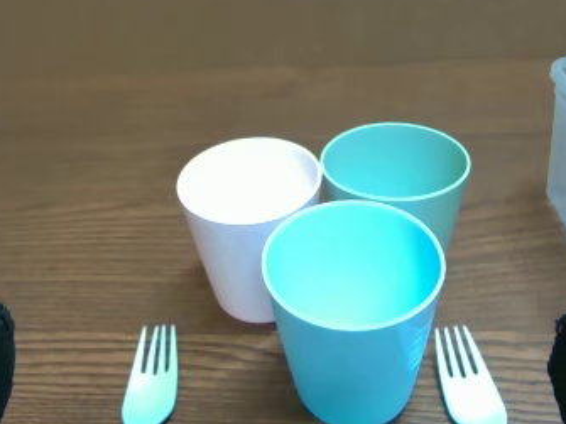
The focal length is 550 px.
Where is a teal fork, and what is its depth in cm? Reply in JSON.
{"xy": [152, 382], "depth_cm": 27.4}
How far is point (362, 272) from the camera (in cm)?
27.2
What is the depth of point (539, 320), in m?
0.30
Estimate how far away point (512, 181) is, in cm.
40.6
